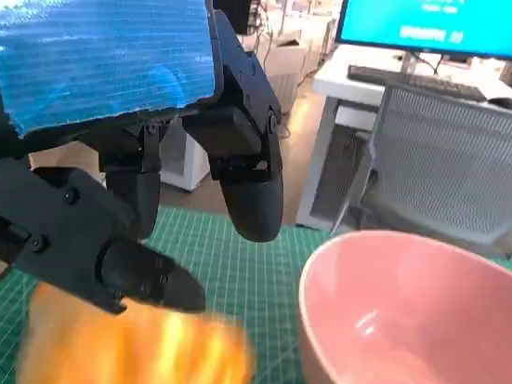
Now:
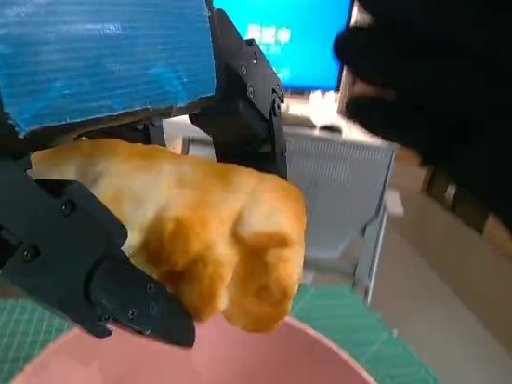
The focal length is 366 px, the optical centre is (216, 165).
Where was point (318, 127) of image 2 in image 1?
[487, 100]
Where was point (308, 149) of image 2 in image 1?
[476, 124]
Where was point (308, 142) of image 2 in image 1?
[478, 117]
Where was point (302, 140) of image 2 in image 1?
[470, 114]
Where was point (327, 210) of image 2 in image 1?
[485, 192]
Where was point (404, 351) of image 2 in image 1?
out of view
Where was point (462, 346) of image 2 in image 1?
out of view
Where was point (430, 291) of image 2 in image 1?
out of view
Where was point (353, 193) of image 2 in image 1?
out of view
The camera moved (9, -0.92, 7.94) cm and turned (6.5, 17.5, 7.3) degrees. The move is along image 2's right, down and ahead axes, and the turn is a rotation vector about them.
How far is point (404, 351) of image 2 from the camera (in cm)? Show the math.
Same point in image 1: out of view, so can't triangulate
Depth ≈ 35.8 cm
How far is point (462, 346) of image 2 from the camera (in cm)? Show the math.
Same point in image 1: out of view, so can't triangulate
Depth ≈ 149.9 cm
